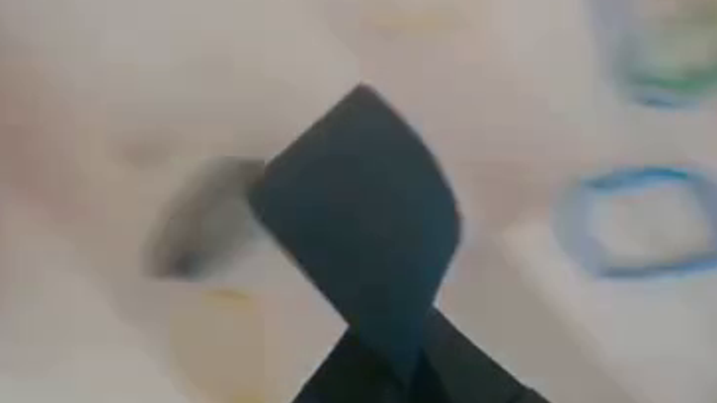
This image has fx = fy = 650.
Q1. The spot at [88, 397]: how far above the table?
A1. about 0.0 inches

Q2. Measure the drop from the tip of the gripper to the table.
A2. about 6.0 inches

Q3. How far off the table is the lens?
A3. about 10.2 inches

